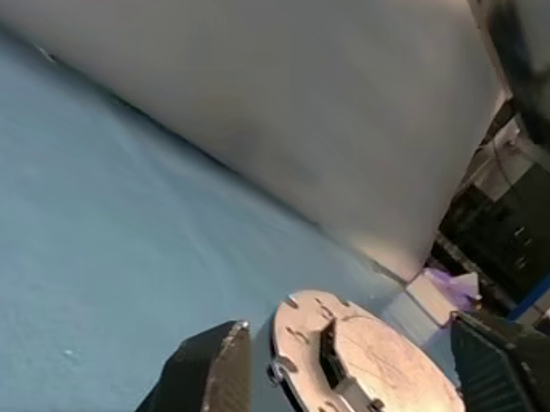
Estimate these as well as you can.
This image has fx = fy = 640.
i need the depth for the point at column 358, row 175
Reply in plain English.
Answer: The range from the camera to the point at column 358, row 175 is 0.864 m.
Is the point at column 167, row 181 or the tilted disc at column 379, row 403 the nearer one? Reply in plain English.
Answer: Of the point at column 167, row 181 and the tilted disc at column 379, row 403, nearest the camera position is the tilted disc at column 379, row 403.
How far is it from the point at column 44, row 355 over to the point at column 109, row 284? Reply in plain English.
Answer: Straight-line distance, the point at column 44, row 355 to the point at column 109, row 284: 0.081 m.
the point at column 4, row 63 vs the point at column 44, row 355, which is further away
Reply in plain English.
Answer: From the camera's viewpoint, the farther of the point at column 4, row 63 and the point at column 44, row 355 is the point at column 4, row 63.
